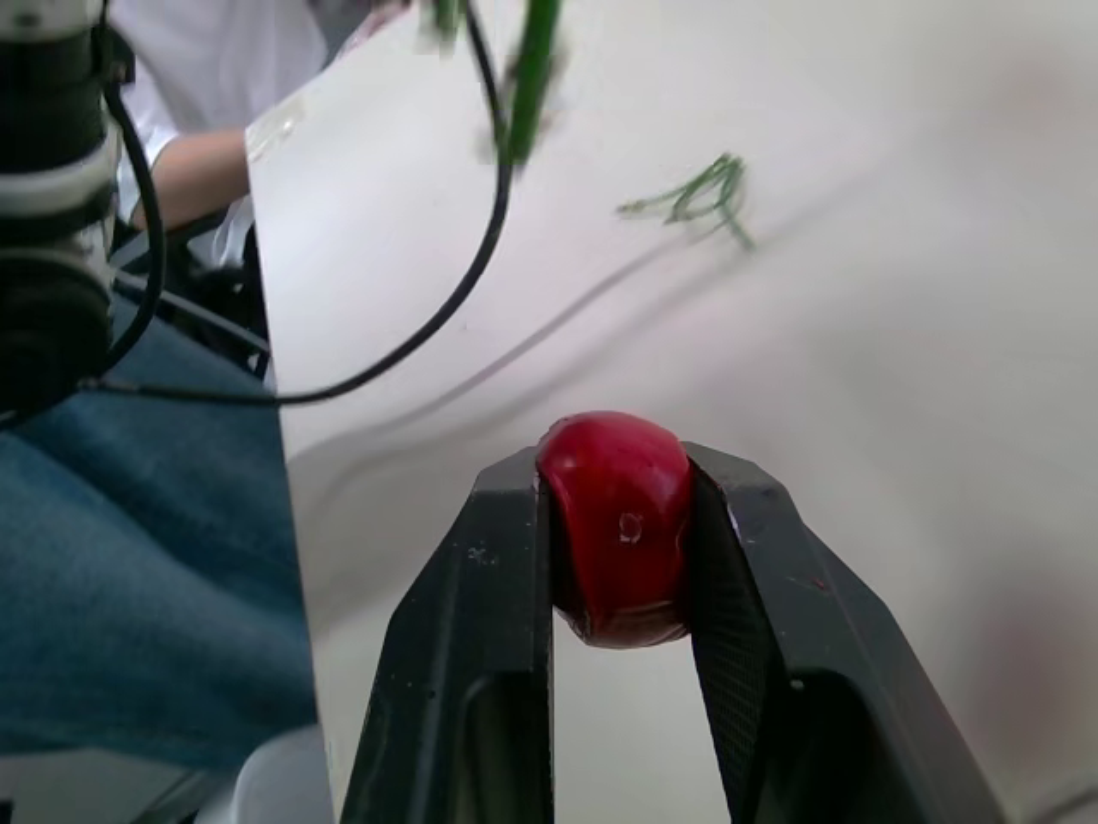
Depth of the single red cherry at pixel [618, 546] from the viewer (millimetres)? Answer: ~77 millimetres
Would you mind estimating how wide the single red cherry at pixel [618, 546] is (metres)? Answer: ~0.015 metres
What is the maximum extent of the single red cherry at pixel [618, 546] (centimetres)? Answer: ~2.9 centimetres
